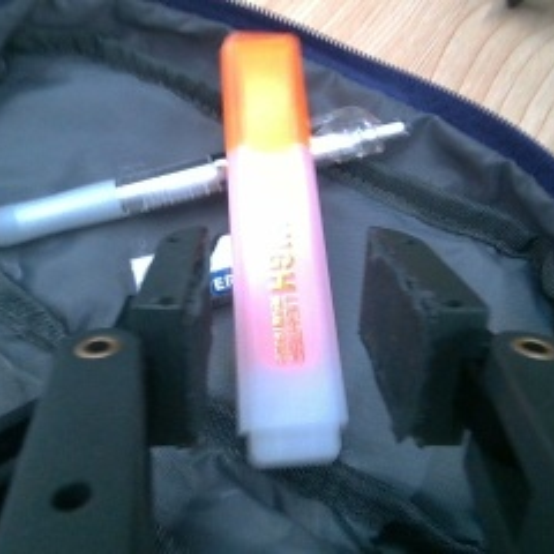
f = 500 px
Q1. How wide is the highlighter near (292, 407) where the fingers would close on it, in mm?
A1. Roughly 20 mm.

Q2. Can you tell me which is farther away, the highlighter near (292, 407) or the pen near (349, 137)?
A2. The pen is further.

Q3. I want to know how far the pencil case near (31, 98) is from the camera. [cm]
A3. Somewhere near 16.8 cm.

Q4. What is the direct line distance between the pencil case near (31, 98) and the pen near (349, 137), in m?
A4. About 0.108 m apart.

